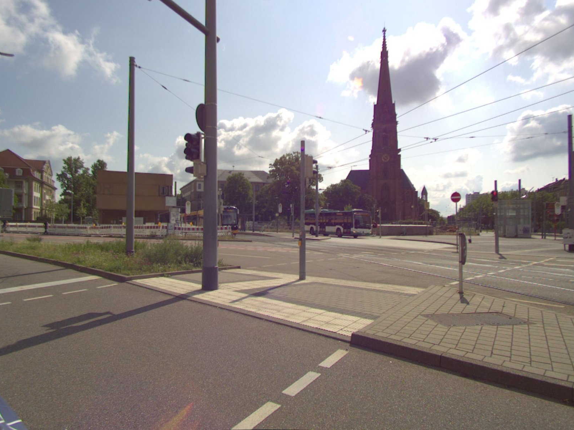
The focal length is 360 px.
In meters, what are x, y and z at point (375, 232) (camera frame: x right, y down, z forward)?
(11.22, 2.21, 46.13)

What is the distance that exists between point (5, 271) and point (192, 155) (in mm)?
7393

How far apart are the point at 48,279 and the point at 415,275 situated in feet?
32.3

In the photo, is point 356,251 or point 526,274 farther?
point 356,251

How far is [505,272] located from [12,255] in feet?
58.6

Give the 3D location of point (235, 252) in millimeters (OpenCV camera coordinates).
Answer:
(-2727, 1897, 18732)

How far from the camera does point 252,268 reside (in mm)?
12143

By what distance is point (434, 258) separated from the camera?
1599 cm

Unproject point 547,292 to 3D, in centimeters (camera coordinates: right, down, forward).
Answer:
(529, 153, 758)

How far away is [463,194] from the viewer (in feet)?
75.9

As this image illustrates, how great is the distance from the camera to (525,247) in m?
24.1

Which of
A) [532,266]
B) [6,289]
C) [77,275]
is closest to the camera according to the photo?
[6,289]

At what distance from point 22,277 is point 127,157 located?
5.07 metres

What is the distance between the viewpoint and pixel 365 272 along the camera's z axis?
35.5 ft

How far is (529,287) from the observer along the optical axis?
8.17 meters

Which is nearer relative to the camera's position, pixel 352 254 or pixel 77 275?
pixel 77 275

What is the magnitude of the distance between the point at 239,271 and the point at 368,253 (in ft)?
30.6

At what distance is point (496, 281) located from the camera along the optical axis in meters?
9.32

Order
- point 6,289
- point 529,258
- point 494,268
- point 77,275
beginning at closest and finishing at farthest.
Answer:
1. point 6,289
2. point 77,275
3. point 494,268
4. point 529,258

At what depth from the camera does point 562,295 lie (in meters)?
7.39

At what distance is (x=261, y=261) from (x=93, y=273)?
256 inches

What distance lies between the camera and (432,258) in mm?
16054

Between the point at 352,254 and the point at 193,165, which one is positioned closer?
the point at 193,165
